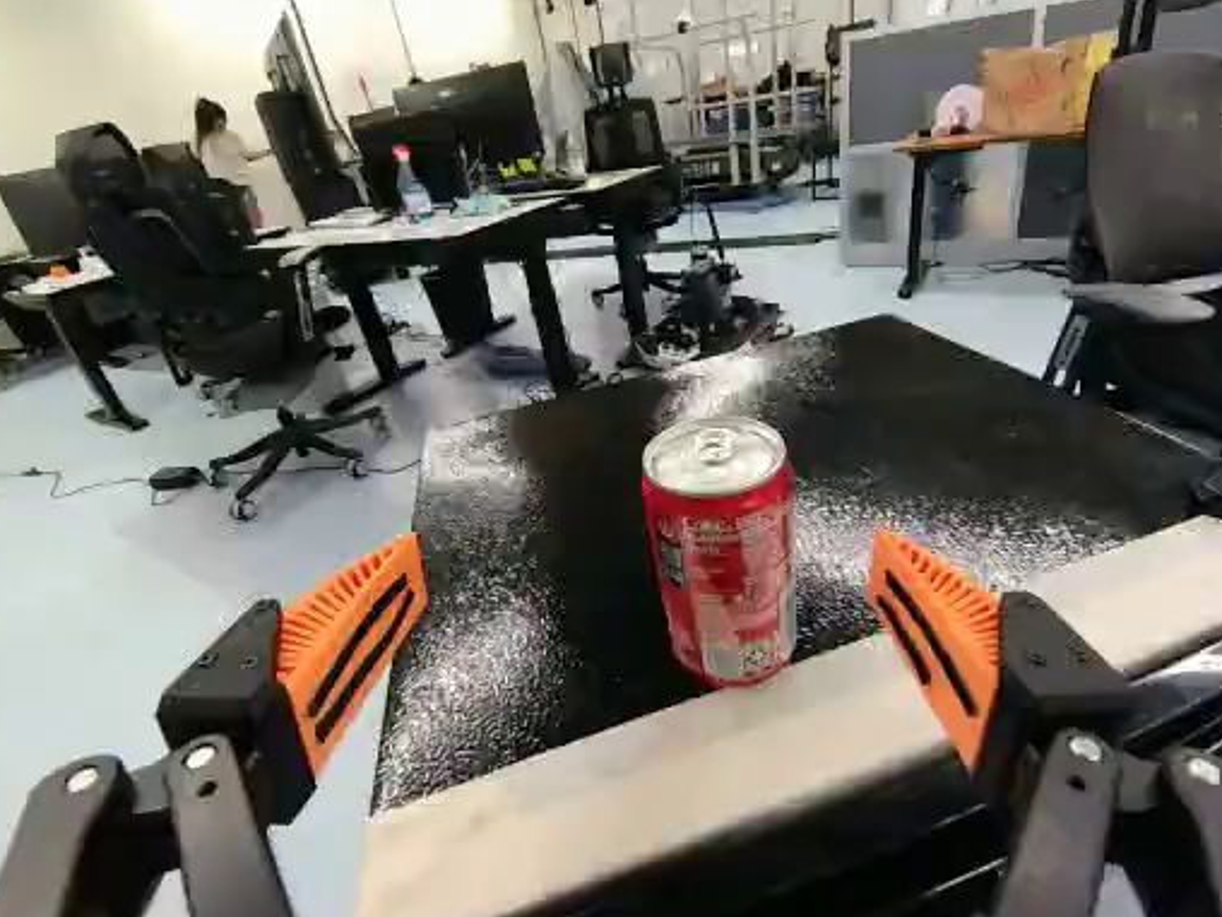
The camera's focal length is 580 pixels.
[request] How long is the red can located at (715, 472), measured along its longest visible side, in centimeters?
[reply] 10.9 centimeters.
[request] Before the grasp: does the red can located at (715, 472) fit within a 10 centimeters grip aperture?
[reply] Yes.
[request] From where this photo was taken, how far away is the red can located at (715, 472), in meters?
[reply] 0.207 meters.
